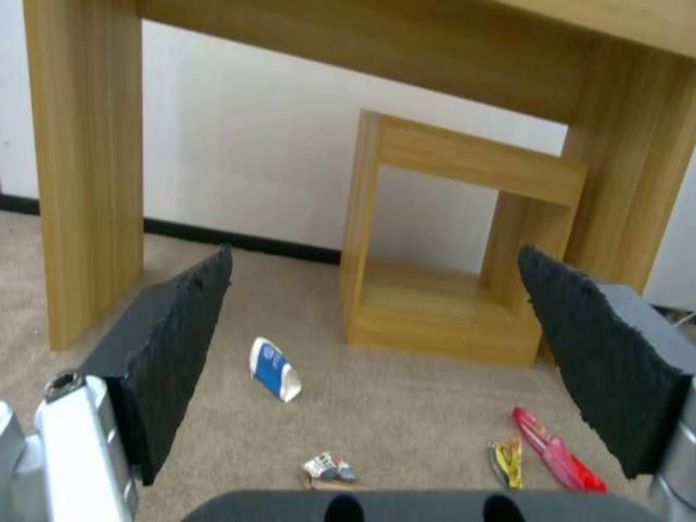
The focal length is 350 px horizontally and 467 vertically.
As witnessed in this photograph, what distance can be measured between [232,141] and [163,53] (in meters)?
0.300

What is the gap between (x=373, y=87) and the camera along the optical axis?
1.261 metres

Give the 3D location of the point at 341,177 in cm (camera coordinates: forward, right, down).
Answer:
(134.2, -2.7, -24.9)

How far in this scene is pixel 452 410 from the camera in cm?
82.9

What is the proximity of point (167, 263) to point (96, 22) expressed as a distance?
578mm

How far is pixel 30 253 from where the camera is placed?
1043mm

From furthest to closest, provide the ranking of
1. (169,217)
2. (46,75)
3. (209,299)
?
(169,217) → (46,75) → (209,299)

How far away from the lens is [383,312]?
959 millimetres

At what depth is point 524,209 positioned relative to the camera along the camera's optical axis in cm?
110.9

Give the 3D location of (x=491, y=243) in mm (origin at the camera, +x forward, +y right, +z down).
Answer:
(1278, 521, -59)

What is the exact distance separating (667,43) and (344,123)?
2.914 ft

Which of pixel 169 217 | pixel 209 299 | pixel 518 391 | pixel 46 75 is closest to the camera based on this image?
pixel 209 299

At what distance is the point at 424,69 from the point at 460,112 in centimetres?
37.9

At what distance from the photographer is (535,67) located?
102.8 cm

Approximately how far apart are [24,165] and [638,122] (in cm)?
187.2

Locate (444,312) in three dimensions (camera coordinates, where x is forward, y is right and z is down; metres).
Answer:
(1.033, 0.281, 0.106)

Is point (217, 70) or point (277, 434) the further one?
point (217, 70)

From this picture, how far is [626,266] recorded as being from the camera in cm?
86.2

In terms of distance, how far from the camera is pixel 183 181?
1.286 meters

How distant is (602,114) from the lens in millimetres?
965

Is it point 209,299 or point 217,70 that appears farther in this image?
point 217,70

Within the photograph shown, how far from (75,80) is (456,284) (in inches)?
44.03

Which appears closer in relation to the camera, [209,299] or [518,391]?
[209,299]
